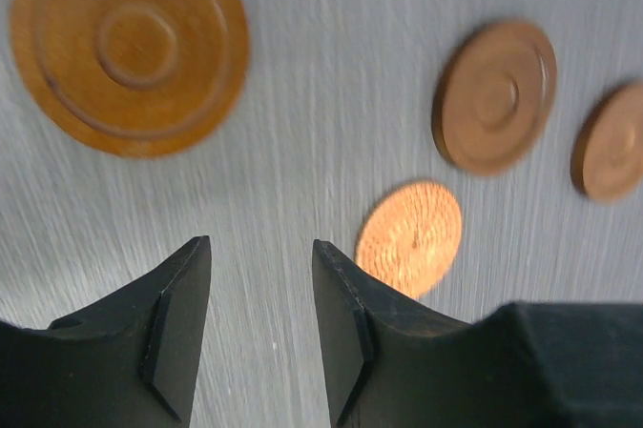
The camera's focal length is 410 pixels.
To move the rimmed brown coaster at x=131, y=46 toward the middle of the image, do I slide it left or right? right
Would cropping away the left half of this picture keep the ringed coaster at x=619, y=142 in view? yes
